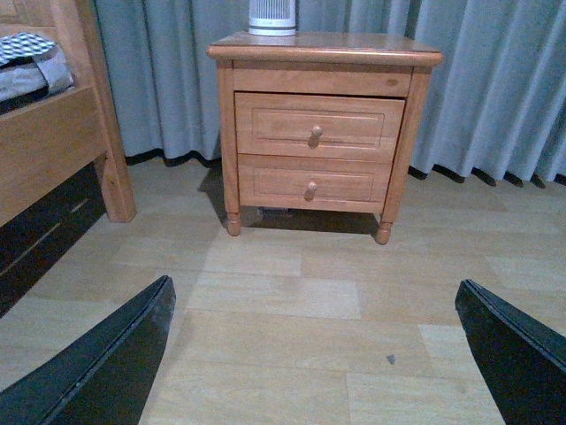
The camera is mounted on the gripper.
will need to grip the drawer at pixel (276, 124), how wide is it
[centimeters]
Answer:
14
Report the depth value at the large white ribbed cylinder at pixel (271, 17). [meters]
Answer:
0.83
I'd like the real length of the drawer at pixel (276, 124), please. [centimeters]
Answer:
36
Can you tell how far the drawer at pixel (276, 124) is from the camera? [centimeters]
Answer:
79
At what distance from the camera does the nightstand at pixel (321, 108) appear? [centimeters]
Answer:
77
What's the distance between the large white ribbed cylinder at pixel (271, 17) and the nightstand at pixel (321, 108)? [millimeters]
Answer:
267
